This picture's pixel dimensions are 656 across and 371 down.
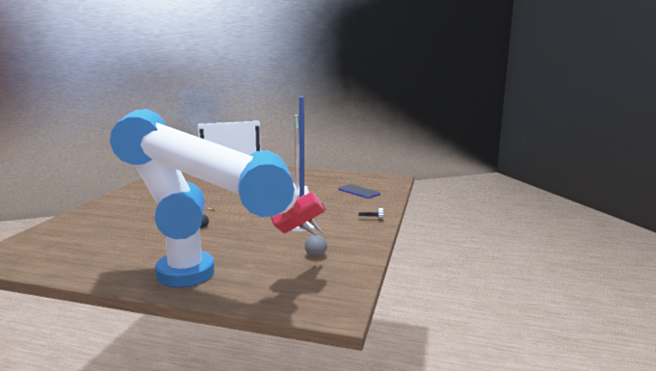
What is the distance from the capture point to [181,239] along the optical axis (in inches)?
43.27

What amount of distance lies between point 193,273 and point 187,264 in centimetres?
2.9

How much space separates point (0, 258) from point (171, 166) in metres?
0.60

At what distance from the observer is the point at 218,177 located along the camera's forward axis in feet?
3.10

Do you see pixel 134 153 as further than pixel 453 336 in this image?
No

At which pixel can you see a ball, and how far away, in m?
[315,246], 1.235 m

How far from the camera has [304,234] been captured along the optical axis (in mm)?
1410

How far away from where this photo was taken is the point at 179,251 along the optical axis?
110.6cm

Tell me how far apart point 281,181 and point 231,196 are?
88.2 centimetres

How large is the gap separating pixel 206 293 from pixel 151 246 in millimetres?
323

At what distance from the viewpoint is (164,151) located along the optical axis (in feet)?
3.23

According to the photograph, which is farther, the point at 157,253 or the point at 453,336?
the point at 453,336

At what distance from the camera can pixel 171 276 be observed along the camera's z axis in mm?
1093

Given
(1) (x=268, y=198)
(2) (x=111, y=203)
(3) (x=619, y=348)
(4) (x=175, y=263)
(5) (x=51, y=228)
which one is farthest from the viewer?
(3) (x=619, y=348)

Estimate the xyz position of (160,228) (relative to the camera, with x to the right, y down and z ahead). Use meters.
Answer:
(-0.364, 0.094, 1.066)

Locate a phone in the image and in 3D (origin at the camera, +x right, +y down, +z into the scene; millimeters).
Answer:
(359, 191), at (112, 20, 1781)

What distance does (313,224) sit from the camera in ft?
3.70

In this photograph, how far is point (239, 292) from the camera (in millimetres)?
1089

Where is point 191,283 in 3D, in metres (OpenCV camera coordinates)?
(-0.307, 0.219, 1.106)
